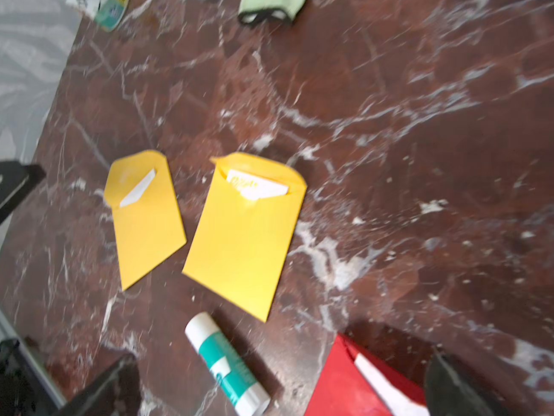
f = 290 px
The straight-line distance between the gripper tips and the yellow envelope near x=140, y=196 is 31.8 cm.
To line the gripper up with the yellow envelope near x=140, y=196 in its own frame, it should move 17.5 cm left and 6.7 cm down.
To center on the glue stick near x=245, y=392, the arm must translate left.
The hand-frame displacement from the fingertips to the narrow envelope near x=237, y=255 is 4.2 cm left, 7.3 cm down and 15.5 cm forward.
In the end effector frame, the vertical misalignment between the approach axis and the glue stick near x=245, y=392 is 12.7 cm down.
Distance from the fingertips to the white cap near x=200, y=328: 17.5 cm.
